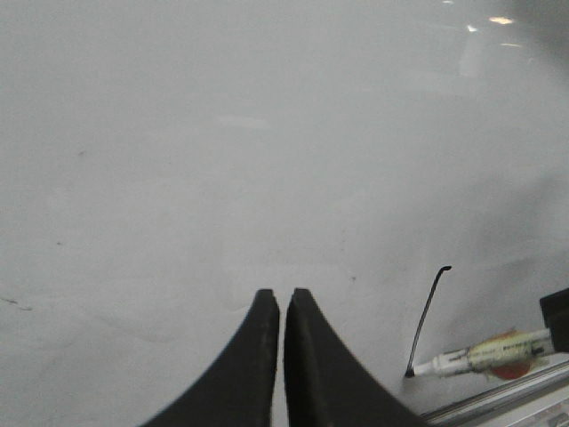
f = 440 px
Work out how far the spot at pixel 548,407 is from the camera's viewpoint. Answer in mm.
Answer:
Looks like 441 mm.
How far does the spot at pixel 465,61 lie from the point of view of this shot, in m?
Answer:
Close to 0.230 m.
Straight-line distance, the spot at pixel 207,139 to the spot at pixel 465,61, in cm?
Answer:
I get 14.5 cm.
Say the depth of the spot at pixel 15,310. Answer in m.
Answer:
I'd say 0.156 m.
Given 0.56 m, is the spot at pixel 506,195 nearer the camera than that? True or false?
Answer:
True
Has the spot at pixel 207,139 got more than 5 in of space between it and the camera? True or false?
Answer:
True
